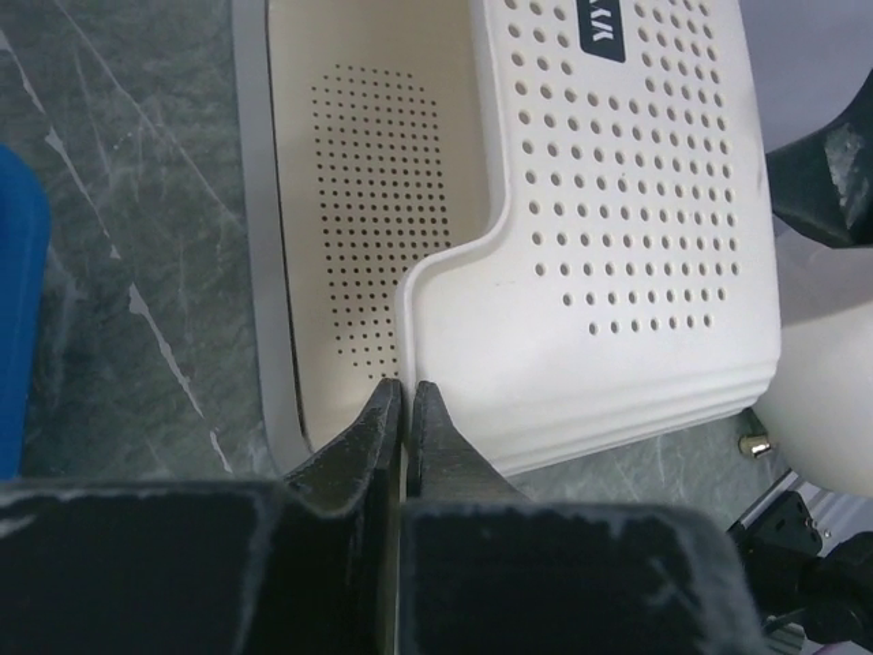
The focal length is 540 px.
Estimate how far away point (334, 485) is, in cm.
7.9
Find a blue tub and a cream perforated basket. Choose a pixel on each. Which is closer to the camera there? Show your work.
Blue tub: at (22, 198), depth: about 23.5 cm
Cream perforated basket: at (565, 198), depth: about 17.9 cm
Depths: 17.9 < 23.5
Closer to the camera: cream perforated basket
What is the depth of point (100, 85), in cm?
36.9
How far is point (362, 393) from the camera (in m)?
0.365
